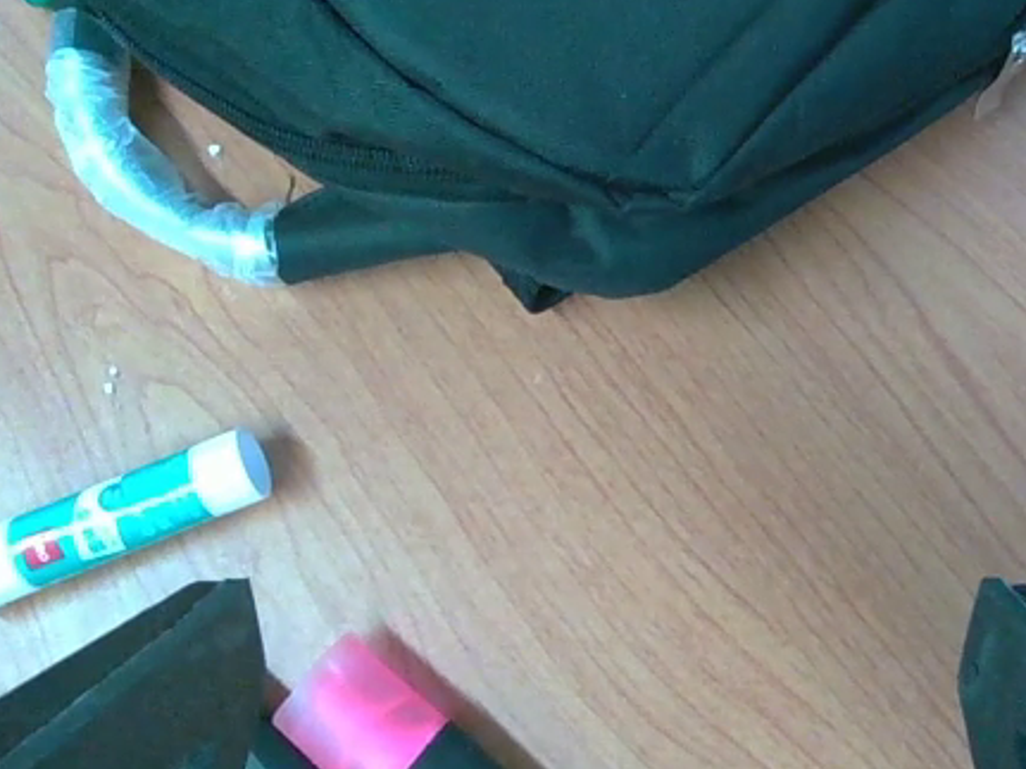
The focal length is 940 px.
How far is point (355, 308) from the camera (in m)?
0.26
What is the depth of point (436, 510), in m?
0.24
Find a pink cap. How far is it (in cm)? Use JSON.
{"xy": [355, 722], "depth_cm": 21.2}
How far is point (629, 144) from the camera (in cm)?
18.9
